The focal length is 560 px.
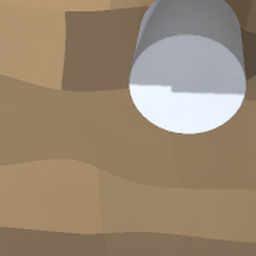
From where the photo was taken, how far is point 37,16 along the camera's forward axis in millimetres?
250

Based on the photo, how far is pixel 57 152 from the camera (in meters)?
0.29

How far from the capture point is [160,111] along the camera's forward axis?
0.22 meters

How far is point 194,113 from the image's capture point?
0.720 feet

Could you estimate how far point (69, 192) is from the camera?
31.2cm
